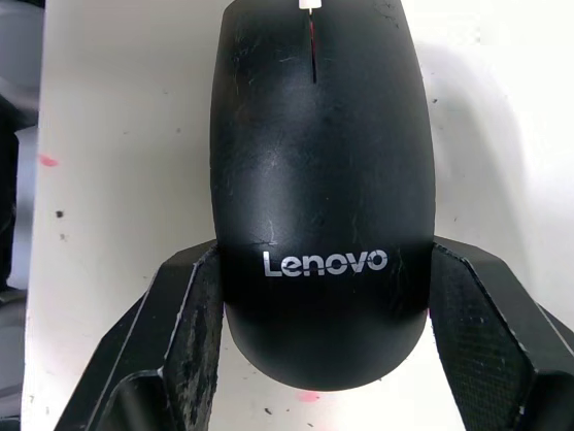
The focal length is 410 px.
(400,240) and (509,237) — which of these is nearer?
(400,240)

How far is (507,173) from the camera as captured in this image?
0.139m

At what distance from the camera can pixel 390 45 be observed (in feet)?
0.311

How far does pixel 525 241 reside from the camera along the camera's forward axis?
0.449 ft

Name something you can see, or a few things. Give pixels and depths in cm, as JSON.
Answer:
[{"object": "cover", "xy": [317, 165], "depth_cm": 8.4}]

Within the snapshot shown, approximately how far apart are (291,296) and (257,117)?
0.039 metres

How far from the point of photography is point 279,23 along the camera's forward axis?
0.302ft

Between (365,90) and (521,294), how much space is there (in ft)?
0.168

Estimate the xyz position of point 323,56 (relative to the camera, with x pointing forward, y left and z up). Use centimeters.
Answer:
(8.9, -0.8, 3.5)

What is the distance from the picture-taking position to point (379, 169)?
8.5cm

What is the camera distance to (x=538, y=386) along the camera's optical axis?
56mm

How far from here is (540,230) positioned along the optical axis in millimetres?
137

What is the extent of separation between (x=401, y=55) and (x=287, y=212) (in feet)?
0.160

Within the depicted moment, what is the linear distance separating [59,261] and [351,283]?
0.350 ft

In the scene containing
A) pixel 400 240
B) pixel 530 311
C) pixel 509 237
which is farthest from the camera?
pixel 509 237

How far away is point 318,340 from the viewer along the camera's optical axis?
0.277 feet

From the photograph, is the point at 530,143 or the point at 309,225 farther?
the point at 530,143

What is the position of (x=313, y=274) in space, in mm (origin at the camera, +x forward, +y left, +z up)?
(81, -5, -12)
